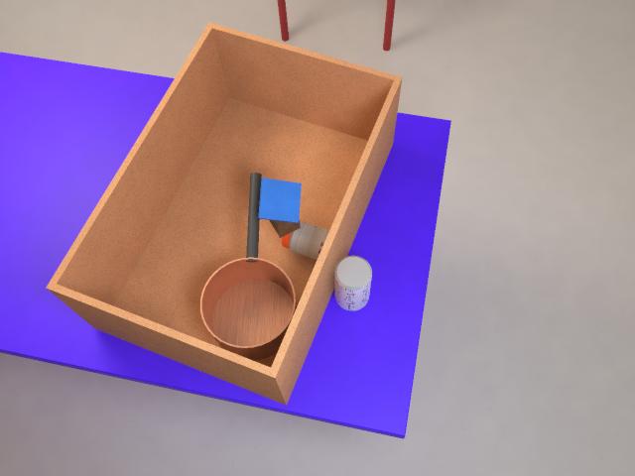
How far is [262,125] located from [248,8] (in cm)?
120.3

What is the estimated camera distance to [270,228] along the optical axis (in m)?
1.263

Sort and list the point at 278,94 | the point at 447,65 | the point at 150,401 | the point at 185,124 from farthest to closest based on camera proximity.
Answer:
1. the point at 447,65
2. the point at 150,401
3. the point at 278,94
4. the point at 185,124

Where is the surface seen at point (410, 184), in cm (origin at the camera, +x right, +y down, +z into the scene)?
(19.6, -11.2, 130.0)

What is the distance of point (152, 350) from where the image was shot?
45.22 inches

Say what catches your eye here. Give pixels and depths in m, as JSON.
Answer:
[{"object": "pot", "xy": [249, 297], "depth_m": 1.196}, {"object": "tile", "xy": [280, 200], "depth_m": 1.140}]

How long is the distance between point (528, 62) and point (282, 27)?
0.900 metres

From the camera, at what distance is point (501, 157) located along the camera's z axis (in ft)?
6.760

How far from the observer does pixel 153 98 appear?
141.9 cm

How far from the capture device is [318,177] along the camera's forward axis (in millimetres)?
1312

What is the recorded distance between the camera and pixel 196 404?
5.712ft

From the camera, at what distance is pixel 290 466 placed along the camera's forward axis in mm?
1662

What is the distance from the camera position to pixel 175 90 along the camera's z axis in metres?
1.154

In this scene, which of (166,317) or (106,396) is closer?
(166,317)

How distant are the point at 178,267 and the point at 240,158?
0.913ft

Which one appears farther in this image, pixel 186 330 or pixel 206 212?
pixel 206 212

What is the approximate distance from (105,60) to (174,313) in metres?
1.458

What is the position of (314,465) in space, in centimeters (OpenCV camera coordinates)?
(-0.9, 61.3, 166.1)
